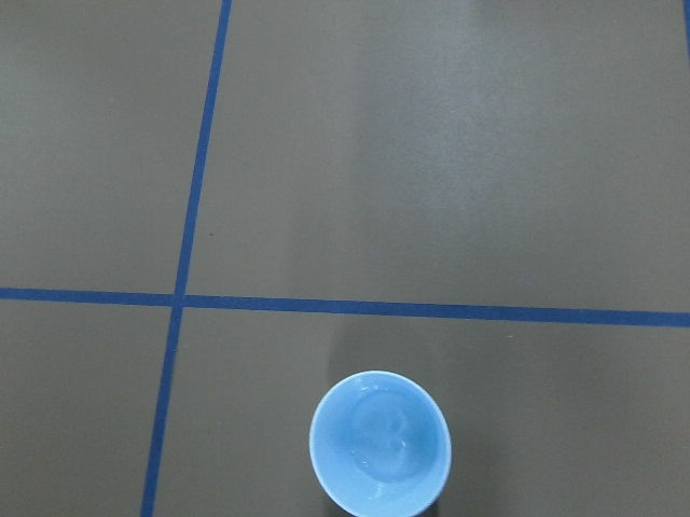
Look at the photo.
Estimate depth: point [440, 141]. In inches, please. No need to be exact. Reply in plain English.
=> Around 16in.
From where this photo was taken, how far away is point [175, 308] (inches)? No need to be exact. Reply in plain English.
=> That's 16in.
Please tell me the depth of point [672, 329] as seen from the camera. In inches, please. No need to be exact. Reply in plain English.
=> 13in or so.
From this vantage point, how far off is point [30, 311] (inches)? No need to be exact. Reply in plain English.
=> 17in from the camera.
